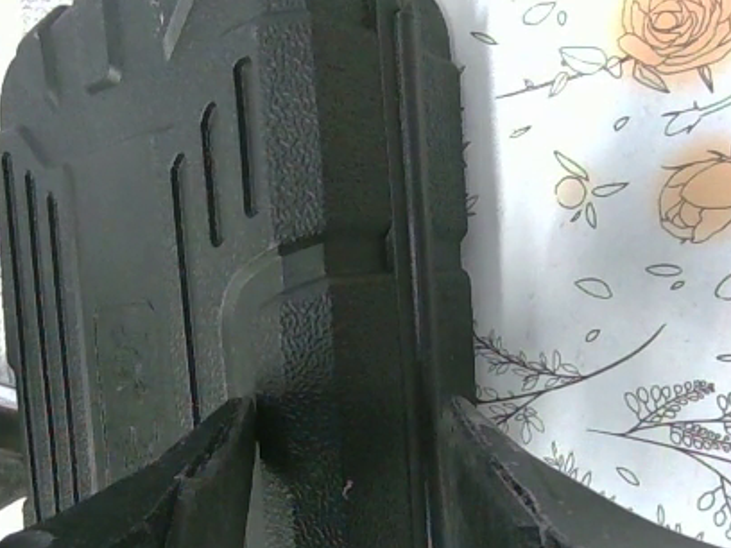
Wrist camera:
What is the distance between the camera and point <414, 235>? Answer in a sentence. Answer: The z-distance from the camera to point <414, 235> is 5.8 inches.
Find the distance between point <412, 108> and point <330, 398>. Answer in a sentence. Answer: Point <330, 398> lies at a distance from point <412, 108> of about 2.4 inches.
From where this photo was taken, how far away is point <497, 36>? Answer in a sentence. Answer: Along the camera's viewing axis, point <497, 36> is 7.1 inches out.
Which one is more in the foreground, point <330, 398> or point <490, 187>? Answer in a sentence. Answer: Comparing point <330, 398> with point <490, 187>, the nearer to the camera is point <330, 398>.
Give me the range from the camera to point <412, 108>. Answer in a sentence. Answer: Relative to the camera, point <412, 108> sits at a depth of 5.8 inches.
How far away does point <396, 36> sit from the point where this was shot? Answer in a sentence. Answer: The range from the camera to point <396, 36> is 5.8 inches.
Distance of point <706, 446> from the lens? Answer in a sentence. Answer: Point <706, 446> appears at a camera distance of 5.9 inches.
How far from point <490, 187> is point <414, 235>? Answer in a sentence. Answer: The 3D distance between point <414, 235> and point <490, 187> comes to 1.8 inches.
